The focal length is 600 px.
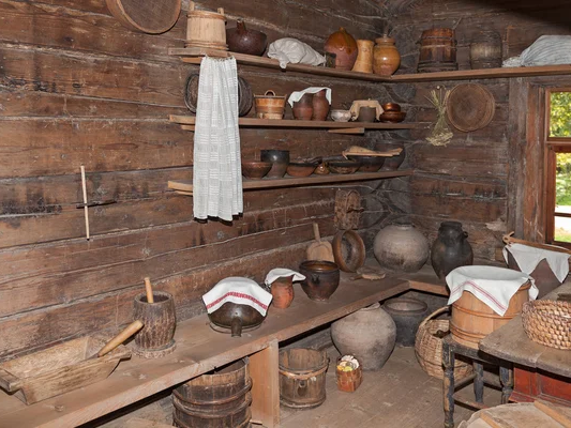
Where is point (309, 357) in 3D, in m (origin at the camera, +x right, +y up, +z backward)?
(0.17, -1.01, -4.22)

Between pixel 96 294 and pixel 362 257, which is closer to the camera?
pixel 96 294

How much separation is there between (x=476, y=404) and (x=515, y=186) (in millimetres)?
1849

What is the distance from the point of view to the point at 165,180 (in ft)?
12.0

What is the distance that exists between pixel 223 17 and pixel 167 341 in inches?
74.2

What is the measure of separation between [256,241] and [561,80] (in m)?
2.50

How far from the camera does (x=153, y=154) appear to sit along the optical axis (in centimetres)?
357

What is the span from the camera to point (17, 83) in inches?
116

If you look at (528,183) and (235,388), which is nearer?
(235,388)

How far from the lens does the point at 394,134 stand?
5.32 metres

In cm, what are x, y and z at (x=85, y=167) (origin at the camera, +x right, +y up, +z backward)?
(-107, 25, -324)

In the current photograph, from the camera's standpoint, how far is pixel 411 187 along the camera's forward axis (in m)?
5.33

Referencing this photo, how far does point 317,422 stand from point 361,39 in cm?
308

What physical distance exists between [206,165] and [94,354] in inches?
46.2

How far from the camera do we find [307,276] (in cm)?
412

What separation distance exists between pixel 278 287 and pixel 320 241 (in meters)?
0.91

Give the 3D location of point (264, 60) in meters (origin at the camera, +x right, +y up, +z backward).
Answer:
(-0.13, 0.96, -3.77)

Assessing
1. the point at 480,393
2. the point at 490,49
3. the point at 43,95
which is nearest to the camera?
the point at 43,95

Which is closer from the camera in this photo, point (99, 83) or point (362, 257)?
point (99, 83)

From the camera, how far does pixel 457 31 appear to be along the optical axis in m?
4.91

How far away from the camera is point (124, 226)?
11.4ft

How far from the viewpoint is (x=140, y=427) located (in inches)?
124

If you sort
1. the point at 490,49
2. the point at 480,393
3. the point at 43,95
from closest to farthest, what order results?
the point at 43,95
the point at 480,393
the point at 490,49
